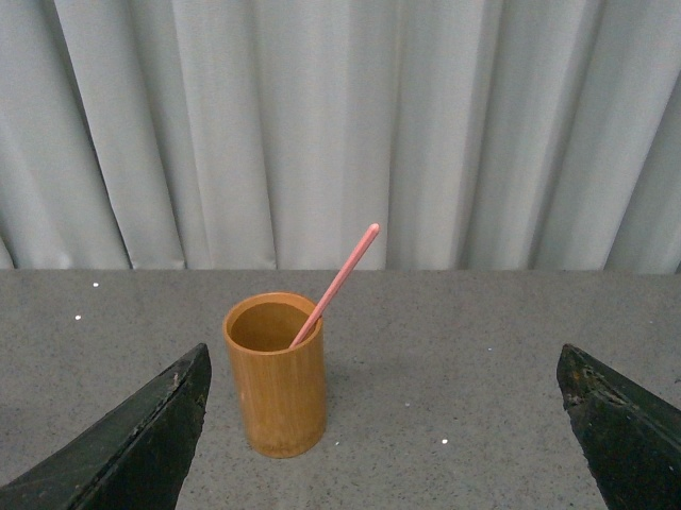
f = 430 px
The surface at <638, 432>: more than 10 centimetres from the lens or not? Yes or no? no
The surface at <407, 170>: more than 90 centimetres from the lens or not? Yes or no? no
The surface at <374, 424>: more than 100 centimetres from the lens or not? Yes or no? no
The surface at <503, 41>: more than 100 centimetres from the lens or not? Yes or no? no
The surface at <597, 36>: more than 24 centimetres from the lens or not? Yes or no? yes
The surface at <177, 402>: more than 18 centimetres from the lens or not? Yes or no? no
